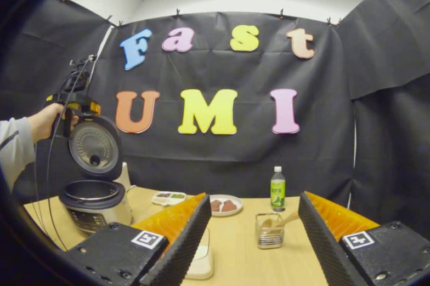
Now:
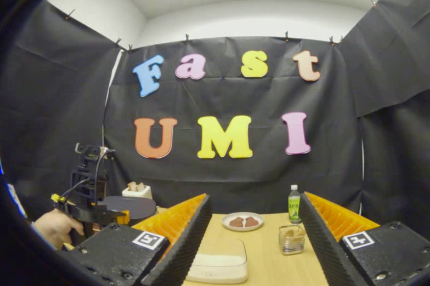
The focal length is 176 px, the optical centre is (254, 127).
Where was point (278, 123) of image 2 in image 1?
[266, 99]
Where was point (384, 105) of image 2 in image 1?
[381, 87]
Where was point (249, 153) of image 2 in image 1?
[232, 130]
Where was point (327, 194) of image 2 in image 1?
[314, 179]
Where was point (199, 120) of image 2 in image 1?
[183, 93]
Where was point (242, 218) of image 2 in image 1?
[219, 202]
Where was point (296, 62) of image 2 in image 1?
[289, 39]
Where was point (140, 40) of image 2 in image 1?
[132, 17]
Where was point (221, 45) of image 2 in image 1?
[212, 19]
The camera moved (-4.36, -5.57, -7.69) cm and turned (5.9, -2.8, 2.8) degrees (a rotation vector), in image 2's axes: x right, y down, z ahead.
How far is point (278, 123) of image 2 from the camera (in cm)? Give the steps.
Same point in image 1: (266, 99)
Lens distortion: too large to triangulate
Depth ≈ 116.2 cm
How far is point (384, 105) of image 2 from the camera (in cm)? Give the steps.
Same point in image 1: (381, 87)
Lens distortion: too large to triangulate
Depth ≈ 82.3 cm
